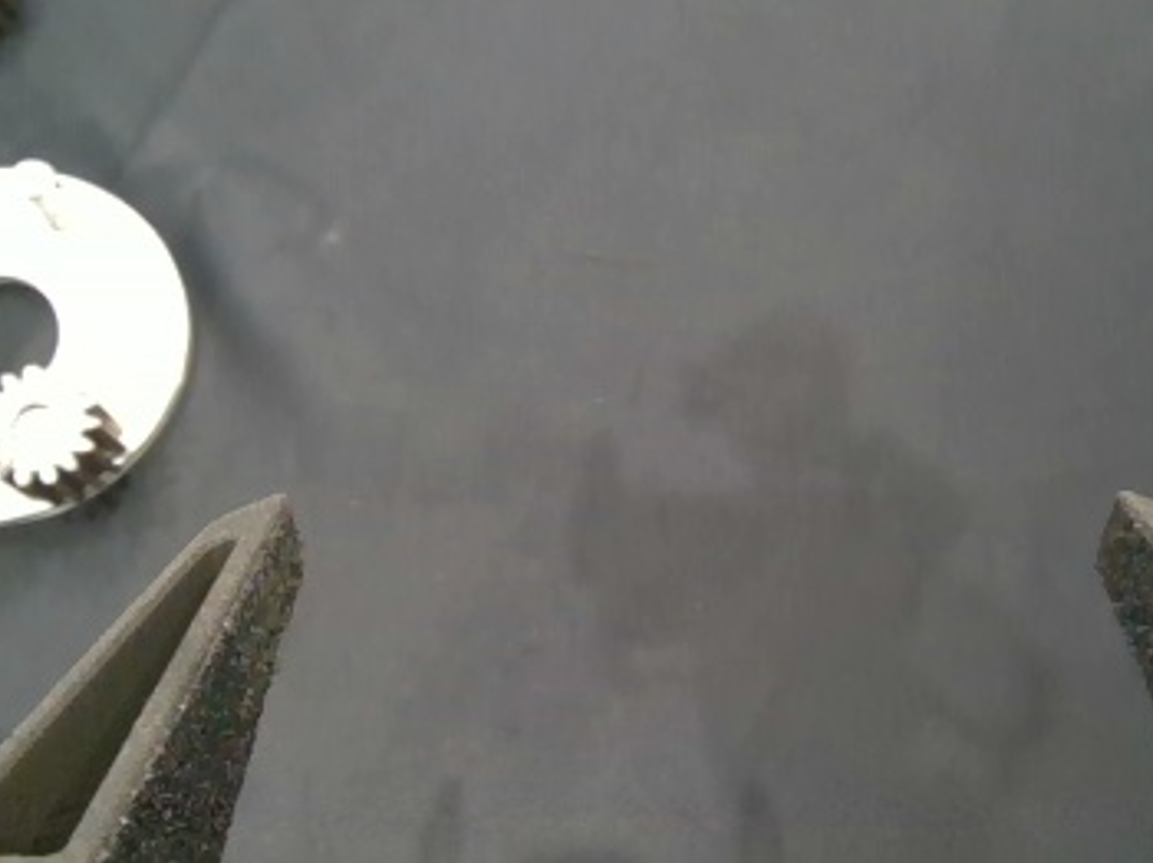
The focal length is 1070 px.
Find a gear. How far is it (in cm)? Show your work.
Position in the image: (47, 429)
Edge pixels: (11, 483), (73, 390)
Apparent span = √((73 − 11)² + (483 − 390)²) = 112 px
Physical span ≈ 3.8 cm
Distance from the camera = focal length × physical span / apparent span = 1070 × 3.8 / 112 = 36.3 cm
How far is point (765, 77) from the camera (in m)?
0.425
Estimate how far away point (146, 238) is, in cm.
39.3
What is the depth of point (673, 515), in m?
0.385
